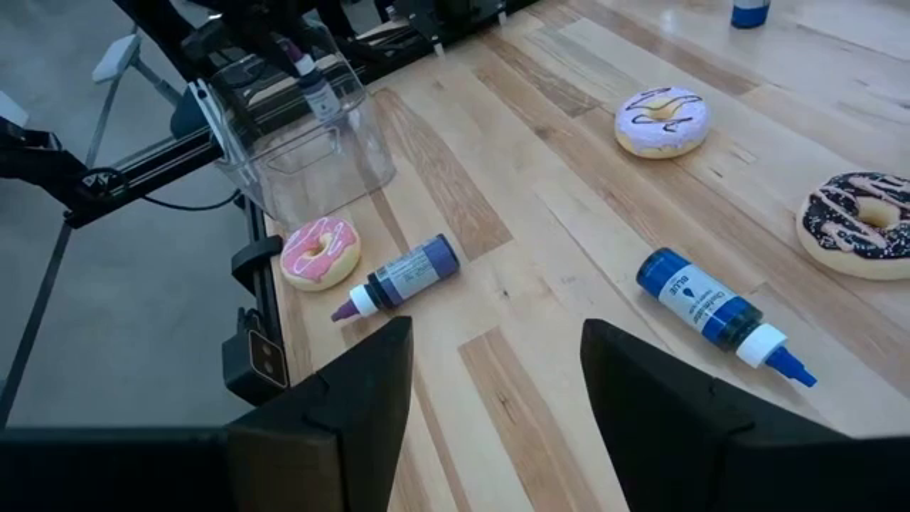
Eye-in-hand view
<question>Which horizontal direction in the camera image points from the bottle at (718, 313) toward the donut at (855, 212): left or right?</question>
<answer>Right</answer>
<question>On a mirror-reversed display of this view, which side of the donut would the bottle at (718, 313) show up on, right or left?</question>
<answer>Right</answer>
